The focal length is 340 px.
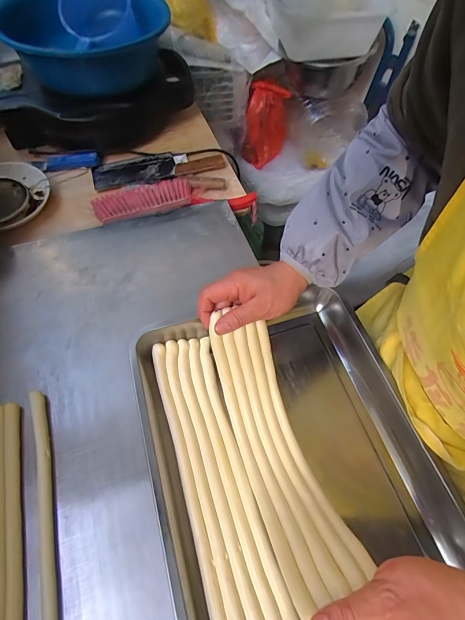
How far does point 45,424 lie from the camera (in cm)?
47.0

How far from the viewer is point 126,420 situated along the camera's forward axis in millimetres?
491

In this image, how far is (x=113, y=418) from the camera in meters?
0.49

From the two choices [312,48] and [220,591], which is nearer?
[220,591]

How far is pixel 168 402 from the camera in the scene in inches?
18.62

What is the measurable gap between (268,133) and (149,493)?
1.18 meters

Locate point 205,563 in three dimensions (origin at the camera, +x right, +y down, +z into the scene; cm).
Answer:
(-3.1, 29.3, 38.9)

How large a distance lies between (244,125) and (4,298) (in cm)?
95.1

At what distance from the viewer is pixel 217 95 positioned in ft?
3.62

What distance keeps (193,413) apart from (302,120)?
3.736 feet

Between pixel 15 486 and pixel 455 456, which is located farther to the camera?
pixel 15 486

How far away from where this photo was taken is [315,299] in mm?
557

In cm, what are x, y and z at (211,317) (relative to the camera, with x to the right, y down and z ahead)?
(-2.6, 0.9, 42.0)

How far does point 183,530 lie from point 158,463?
0.08 m

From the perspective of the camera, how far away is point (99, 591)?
1.243ft

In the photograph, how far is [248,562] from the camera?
0.39 meters

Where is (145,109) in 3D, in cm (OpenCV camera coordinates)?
(-19.9, -45.7, 76.8)

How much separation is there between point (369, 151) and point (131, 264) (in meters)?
0.42

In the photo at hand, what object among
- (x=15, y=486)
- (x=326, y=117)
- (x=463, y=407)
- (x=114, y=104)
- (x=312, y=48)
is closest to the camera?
(x=463, y=407)

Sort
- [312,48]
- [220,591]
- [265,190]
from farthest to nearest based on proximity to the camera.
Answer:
[265,190], [312,48], [220,591]

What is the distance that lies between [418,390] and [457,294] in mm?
220

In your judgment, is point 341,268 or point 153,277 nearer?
point 341,268

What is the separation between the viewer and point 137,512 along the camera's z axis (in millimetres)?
427
